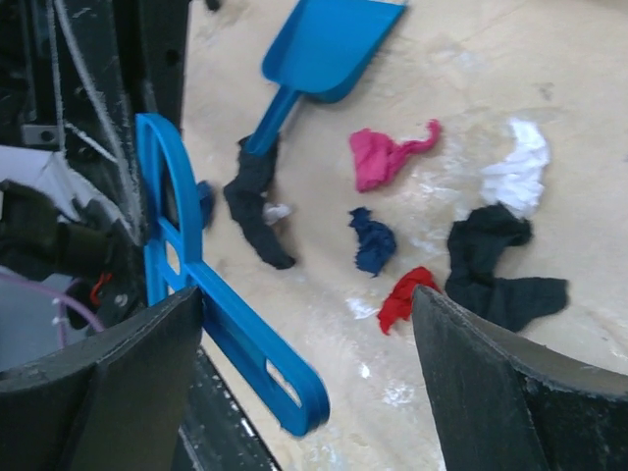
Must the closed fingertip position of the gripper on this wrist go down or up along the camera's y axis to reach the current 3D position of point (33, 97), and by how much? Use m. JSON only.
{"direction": "up", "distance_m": 0.095}

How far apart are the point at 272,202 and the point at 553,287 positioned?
251mm

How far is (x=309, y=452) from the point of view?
12.87 inches

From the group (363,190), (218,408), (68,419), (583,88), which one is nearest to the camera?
(68,419)

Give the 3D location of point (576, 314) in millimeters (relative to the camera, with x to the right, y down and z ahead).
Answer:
(157, 47, 255)

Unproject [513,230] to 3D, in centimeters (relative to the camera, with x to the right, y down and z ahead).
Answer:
(12.8, -0.3, 27.5)

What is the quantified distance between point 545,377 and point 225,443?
0.355 meters

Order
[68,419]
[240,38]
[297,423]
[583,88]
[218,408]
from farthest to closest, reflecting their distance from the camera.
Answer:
[240,38]
[218,408]
[583,88]
[297,423]
[68,419]

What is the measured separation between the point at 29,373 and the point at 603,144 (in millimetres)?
316

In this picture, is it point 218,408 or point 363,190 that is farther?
point 218,408

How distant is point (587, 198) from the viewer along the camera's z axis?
267mm

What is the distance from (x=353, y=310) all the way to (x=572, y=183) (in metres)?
0.175

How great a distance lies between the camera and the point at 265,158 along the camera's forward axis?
0.424m

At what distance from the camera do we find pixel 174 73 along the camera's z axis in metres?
0.192

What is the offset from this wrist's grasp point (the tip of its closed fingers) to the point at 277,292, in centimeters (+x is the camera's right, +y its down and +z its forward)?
(-2.9, 2.4, 23.6)

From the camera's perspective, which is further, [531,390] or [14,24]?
[14,24]

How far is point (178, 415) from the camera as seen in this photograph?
0.389 feet

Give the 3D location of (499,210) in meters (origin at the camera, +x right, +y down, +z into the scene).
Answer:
(0.119, -0.016, 0.275)

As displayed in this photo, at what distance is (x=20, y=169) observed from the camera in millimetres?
694

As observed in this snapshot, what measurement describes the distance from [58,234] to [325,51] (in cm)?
34.5

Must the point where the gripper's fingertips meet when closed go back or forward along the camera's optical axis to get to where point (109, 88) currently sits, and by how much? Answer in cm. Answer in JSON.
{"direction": "forward", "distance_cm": 2.6}

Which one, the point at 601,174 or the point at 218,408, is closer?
the point at 601,174

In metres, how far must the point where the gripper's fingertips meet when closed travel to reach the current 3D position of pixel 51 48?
0.160

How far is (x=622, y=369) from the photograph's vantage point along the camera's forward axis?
0.237 m

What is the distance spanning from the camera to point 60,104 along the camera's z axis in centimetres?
19.4

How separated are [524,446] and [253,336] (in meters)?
0.068

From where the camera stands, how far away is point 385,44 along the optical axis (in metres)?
0.387
